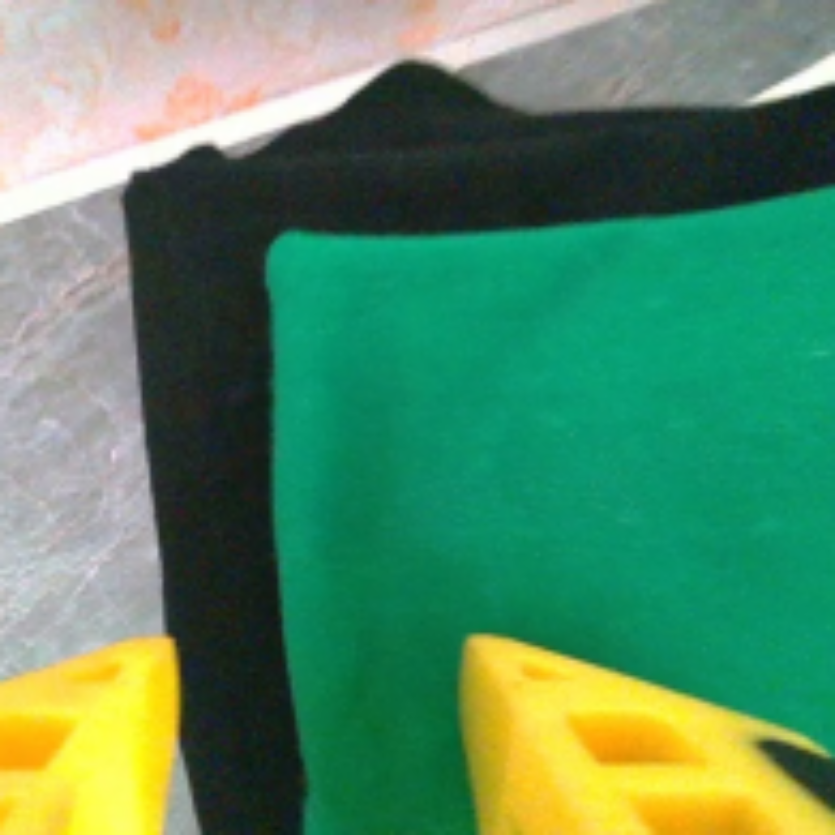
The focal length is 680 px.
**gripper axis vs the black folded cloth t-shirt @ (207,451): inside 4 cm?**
Yes.

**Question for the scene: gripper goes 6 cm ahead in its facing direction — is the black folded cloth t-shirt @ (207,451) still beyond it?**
No.

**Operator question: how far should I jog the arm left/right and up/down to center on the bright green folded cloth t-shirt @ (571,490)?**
Jog 4.1 cm right and 1.3 cm up.

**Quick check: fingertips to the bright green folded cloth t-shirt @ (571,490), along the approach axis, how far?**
Around 2.5 cm to go.

